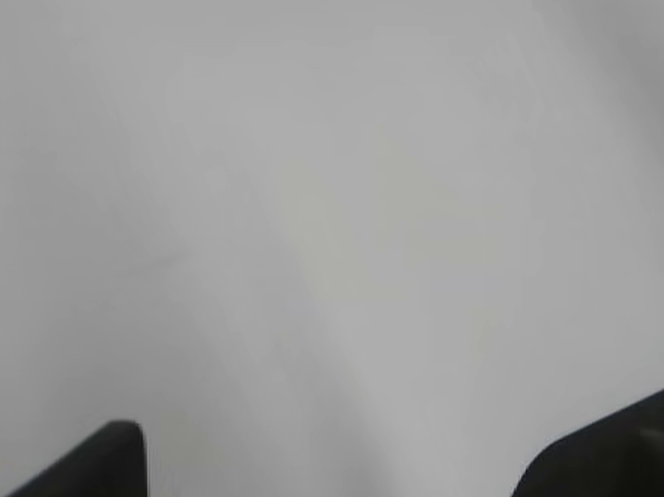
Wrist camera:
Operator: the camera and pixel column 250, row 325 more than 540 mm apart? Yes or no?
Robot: No
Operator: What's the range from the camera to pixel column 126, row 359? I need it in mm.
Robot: Roughly 343 mm from the viewpoint.
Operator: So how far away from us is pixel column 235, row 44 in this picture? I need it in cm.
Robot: Somewhere near 42.2 cm.
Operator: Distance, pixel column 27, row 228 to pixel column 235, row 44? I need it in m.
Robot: Around 0.149 m.
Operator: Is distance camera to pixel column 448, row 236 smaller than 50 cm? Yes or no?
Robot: Yes
